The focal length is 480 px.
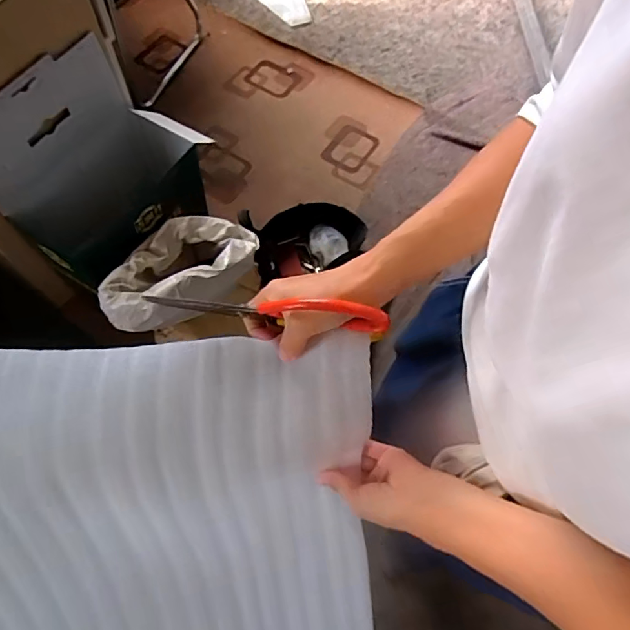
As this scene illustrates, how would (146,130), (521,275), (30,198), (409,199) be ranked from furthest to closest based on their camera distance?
(409,199), (146,130), (30,198), (521,275)

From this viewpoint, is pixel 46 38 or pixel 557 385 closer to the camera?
pixel 557 385

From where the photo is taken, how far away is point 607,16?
0.656 feet

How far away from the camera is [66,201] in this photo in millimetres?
1080

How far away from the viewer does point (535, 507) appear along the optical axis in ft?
1.144

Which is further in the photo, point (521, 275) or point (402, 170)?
point (402, 170)

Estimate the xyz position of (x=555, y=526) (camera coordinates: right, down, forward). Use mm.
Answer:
(154, 137, 327)

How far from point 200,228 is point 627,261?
1035mm

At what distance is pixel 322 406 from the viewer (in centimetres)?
39.8

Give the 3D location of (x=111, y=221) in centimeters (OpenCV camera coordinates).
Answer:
(-51.6, -23.8, 118.8)

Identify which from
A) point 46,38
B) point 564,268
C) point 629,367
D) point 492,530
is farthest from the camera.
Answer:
point 46,38

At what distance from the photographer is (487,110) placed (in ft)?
5.639

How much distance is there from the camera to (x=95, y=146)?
108.2cm

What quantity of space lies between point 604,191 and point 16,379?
1.537 feet

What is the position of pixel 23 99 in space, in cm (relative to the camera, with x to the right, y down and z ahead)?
(-55.5, -41.0, 87.8)

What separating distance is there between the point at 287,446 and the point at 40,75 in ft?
2.928

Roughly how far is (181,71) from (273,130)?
44.4cm

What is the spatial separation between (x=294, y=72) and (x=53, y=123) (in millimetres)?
1068

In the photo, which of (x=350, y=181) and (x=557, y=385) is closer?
(x=557, y=385)

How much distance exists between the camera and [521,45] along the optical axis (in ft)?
6.108

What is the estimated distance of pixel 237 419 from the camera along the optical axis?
1.397ft

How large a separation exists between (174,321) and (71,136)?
0.465 metres

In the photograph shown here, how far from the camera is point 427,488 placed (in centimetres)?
38.4
